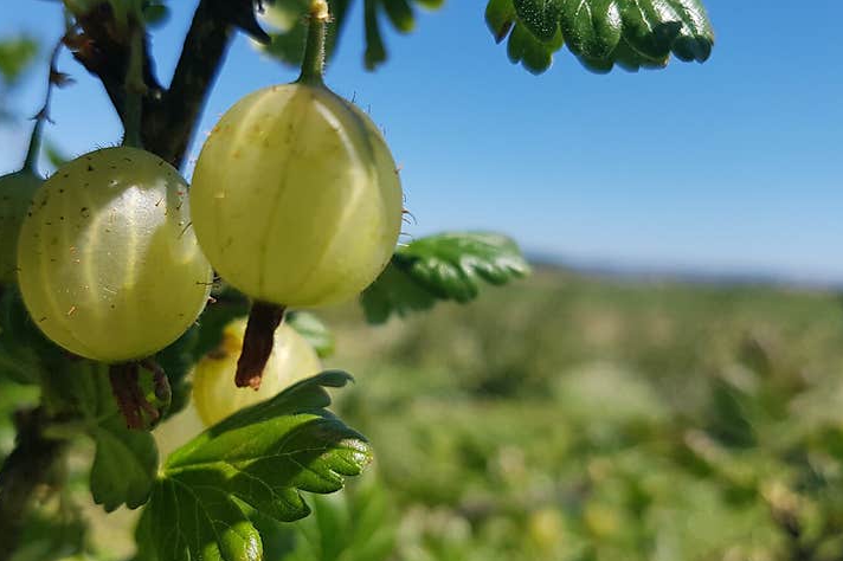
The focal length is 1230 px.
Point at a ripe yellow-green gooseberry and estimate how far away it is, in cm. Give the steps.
Position in the image: (295, 205)
Opposite edges: (259, 385), (314, 84)
Size in pixels = sqrt((314 - 259)**2 + (385 - 84)**2) = 306 px
Actual size ~ 2.6 cm
Depth = focal length * actual size / size in pixels = 1230 * 2.6 / 306 = 10.5 cm
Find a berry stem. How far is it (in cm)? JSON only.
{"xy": [315, 13], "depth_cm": 10.8}
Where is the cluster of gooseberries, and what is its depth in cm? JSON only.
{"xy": [242, 226], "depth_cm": 10.4}
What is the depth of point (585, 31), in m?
0.113
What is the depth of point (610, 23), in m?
0.114
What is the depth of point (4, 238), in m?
0.119
